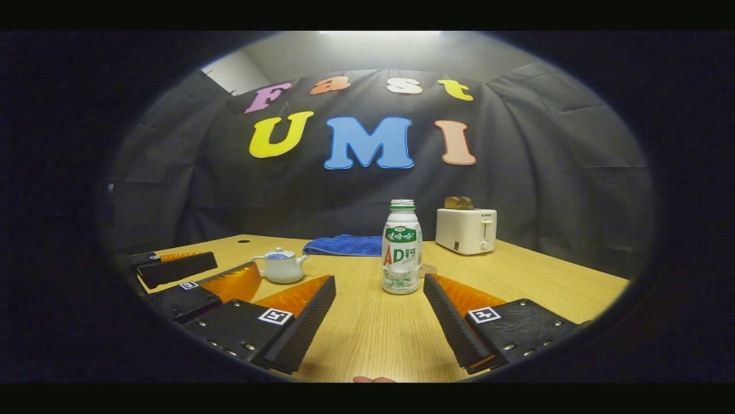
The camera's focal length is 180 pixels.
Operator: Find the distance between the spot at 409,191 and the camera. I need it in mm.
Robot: Its depth is about 604 mm.
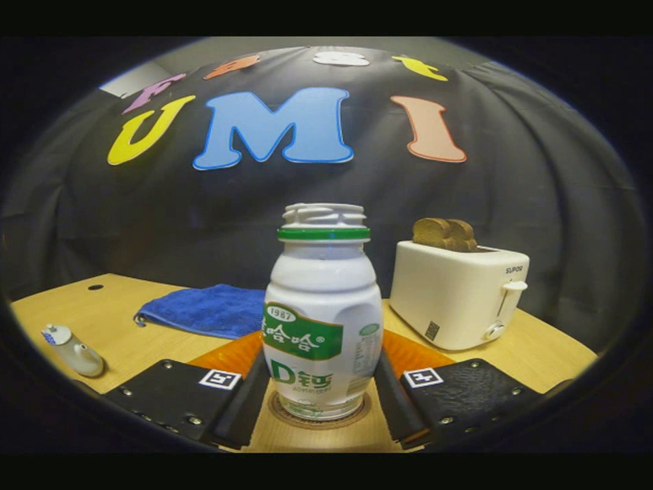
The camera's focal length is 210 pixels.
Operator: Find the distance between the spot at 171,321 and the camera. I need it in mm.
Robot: Its depth is about 220 mm.
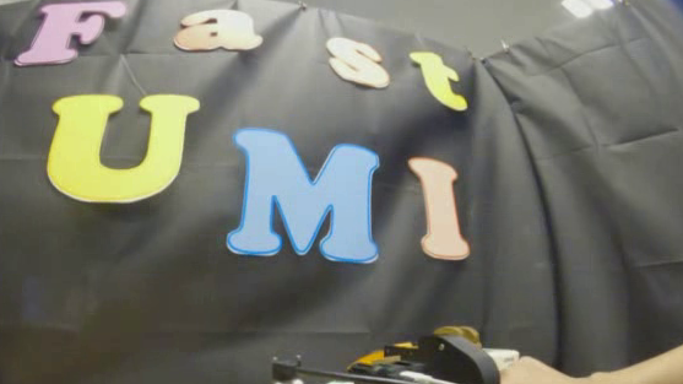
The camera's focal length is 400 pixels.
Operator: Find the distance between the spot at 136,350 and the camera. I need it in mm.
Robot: Its depth is about 620 mm.
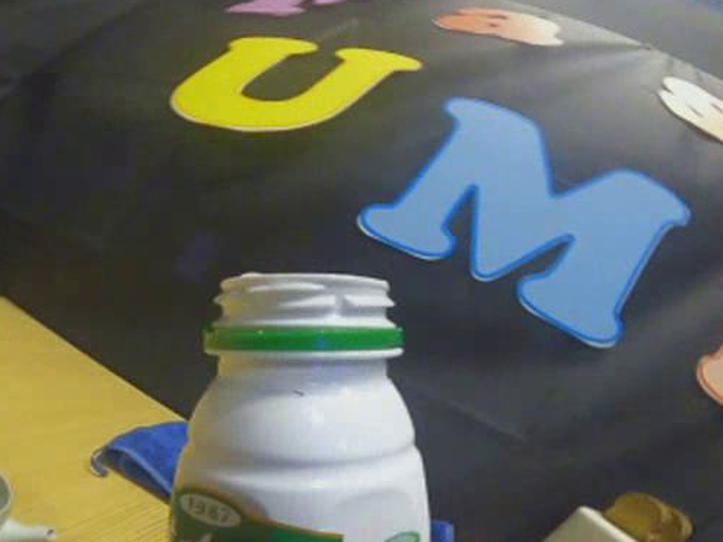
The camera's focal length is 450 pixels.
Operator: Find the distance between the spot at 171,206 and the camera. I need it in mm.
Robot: Its depth is about 518 mm.
